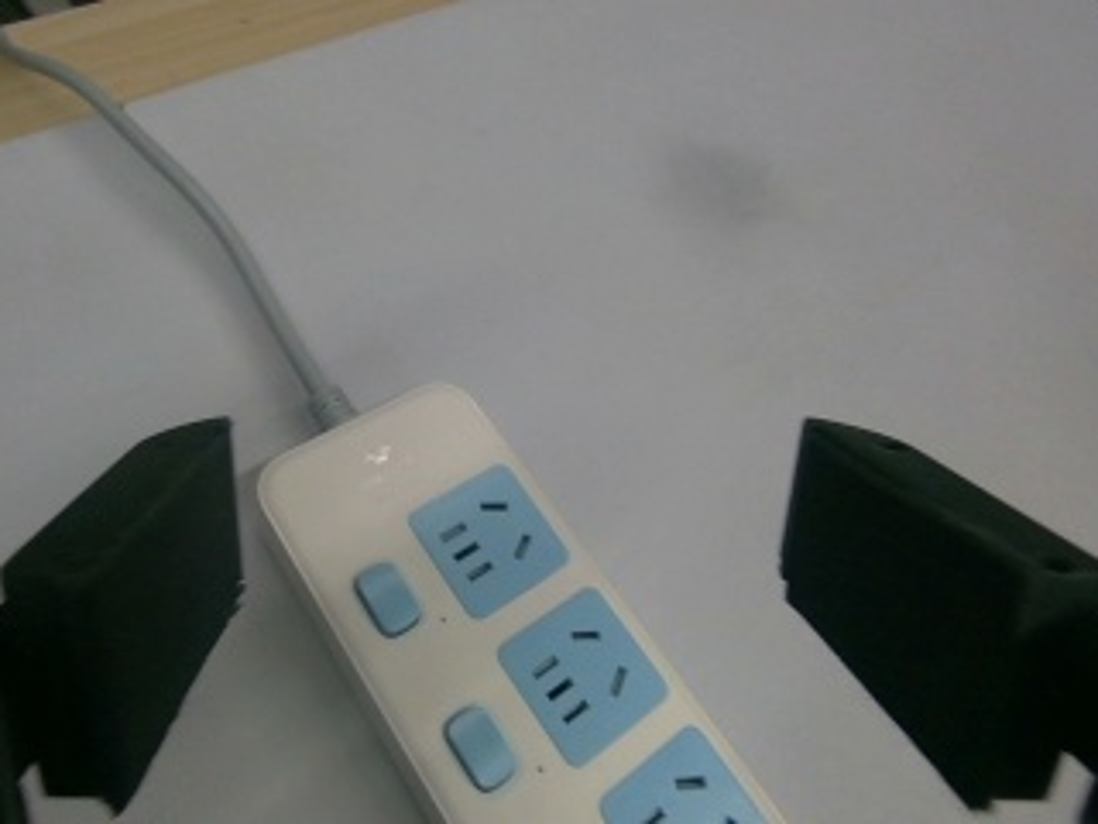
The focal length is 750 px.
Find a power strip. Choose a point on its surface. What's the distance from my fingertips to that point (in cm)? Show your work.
Where the fingertips would meet: at (509, 461), depth ≈ 11.4 cm
Power strip: at (543, 726), depth ≈ 18.2 cm
Ahead = object depth − fingertip depth = 18.2 − 11.4 = 6.8 cm
Right of the fingertips ≈ 1.4 cm
Down from the fingertips ≈ 6.9 cm
Distance = √(ahead² + right² + down²) = √(6.8² + 1.4² + 6.9²) = 9.8 cm
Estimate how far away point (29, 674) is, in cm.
6.6
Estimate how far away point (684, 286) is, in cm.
30.2
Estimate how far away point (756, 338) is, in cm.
29.5
